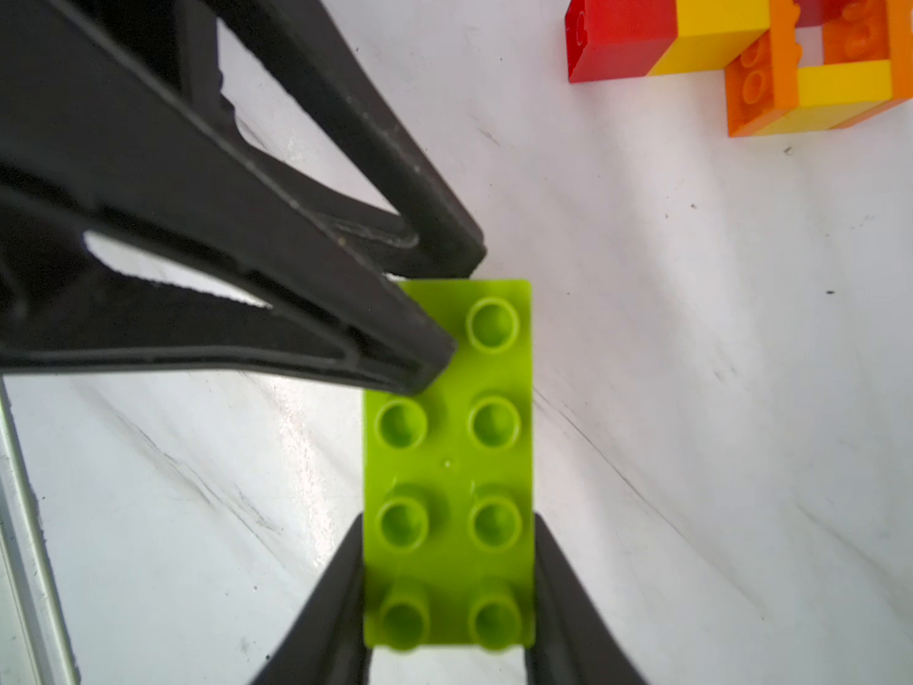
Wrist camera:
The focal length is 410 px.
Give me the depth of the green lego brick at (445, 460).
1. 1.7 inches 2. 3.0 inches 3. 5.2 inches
2
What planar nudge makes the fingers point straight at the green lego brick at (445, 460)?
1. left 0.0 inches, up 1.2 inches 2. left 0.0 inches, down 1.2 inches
1
